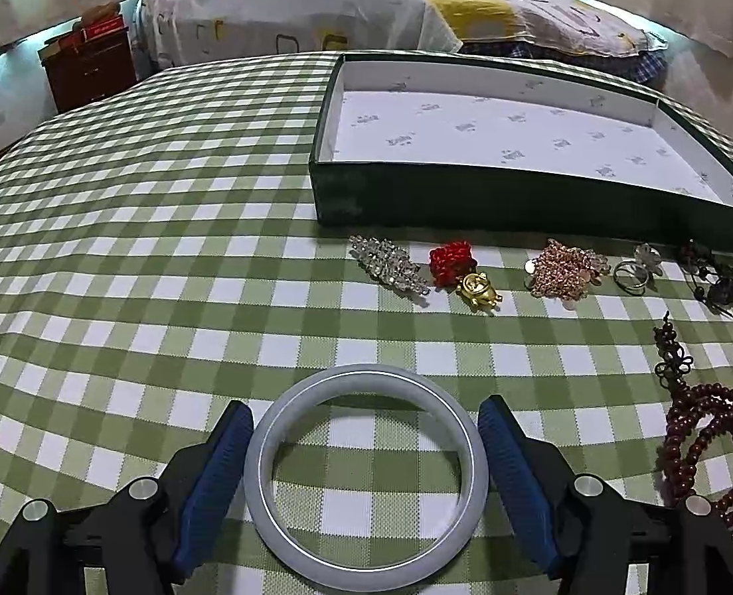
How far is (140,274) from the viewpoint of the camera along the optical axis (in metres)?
0.176

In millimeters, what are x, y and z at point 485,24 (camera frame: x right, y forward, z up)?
(207, 575, 478)

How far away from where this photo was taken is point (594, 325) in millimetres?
156

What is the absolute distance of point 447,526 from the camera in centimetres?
10.5

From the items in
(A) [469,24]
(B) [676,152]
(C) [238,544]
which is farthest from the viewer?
(A) [469,24]

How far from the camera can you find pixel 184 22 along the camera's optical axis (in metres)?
1.154

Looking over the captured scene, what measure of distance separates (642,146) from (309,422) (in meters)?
0.364

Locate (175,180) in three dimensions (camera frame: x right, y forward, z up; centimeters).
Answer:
(-12.3, 23.5, 7.6)

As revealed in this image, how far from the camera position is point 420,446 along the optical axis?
0.405 feet

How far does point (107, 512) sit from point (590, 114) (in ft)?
1.463

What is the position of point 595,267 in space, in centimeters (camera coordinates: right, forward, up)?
(11.2, 17.7, 1.5)

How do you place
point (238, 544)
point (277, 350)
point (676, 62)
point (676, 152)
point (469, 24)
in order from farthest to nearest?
point (676, 62), point (469, 24), point (676, 152), point (277, 350), point (238, 544)

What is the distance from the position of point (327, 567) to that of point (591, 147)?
32.7 centimetres

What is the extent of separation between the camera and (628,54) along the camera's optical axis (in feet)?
3.196

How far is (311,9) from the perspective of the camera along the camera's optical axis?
0.679 metres

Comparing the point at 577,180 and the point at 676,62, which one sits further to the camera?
the point at 676,62

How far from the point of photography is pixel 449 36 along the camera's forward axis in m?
0.522

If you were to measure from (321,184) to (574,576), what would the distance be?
17.0cm

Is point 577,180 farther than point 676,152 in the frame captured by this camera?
No

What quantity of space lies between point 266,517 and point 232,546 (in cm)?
1.7

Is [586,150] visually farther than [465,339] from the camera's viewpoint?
Yes

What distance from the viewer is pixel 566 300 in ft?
0.545

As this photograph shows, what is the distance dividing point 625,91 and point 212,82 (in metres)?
0.436
